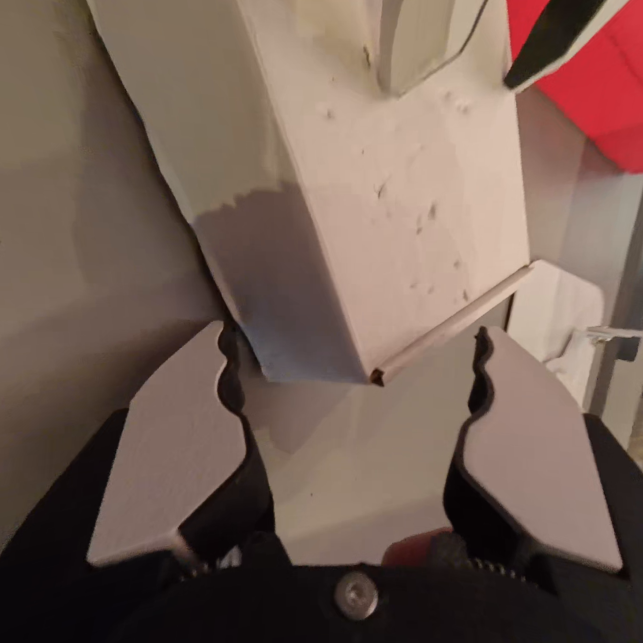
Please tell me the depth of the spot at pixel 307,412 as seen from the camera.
around 16.9 centimeters

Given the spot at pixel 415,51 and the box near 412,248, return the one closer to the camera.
the spot at pixel 415,51

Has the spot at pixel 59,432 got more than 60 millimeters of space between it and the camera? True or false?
true

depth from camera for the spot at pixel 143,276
around 12.9 centimeters

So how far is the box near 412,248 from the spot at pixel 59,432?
around 12.9 centimeters

